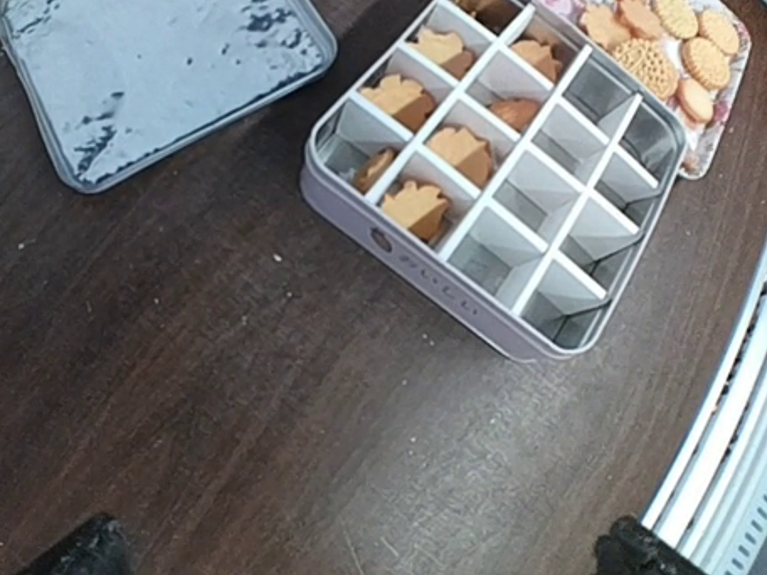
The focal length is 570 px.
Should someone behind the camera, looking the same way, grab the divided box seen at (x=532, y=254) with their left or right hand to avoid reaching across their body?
Right
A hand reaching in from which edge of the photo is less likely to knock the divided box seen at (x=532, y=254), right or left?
Left
